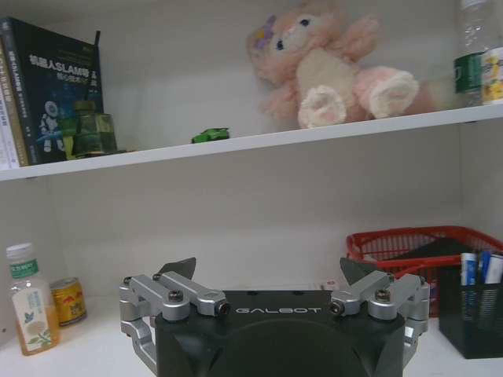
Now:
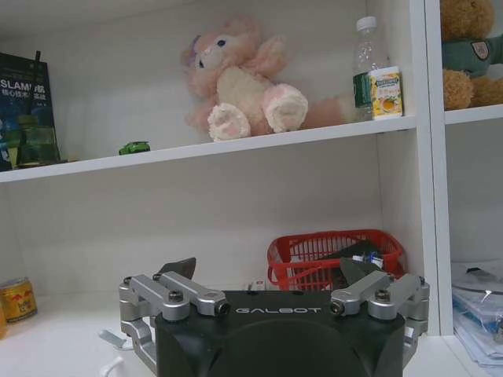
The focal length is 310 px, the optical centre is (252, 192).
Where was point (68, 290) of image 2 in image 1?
[114, 292]
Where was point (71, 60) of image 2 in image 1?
[125, 44]
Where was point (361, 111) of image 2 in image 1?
[463, 97]
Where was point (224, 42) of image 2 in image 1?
[307, 21]
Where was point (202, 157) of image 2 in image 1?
[267, 148]
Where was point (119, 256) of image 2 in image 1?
[171, 255]
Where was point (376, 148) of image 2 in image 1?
[459, 140]
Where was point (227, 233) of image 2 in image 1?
[292, 230]
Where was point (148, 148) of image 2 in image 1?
[227, 136]
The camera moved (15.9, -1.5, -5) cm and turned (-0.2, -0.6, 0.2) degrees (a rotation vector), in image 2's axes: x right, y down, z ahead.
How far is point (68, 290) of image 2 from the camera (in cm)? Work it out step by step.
In image 1: (114, 292)
Lens distortion: small
Corrected for the turn = (114, 292) rotated by (0.2, 0.6, -0.2) degrees = (118, 291)
Disparity in x = 118 - 68 = 50 px
Pixels from centre = 118 - 252 = -134 px
Depth = (focal length * move right - pixels from centre * move ahead) / disparity = (310 * 15.9 - (-134) * (-5)) / 50 = (4929 - 670) / 50 = 4259 / 50 = 85.2 cm
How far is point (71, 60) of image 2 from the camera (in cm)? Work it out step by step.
In image 1: (125, 44)
Lens distortion: small
Corrected for the turn = (125, 44) rotated by (0.2, 0.6, -0.2) degrees = (128, 44)
Disparity in x = 128 - 71 = 57 px
Pixels from centre = 128 - 252 = -124 px
Depth = (focal length * move right - pixels from centre * move ahead) / disparity = (310 * 15.9 - (-124) * (-5)) / 57 = (4929 - 620) / 57 = 4309 / 57 = 75.6 cm
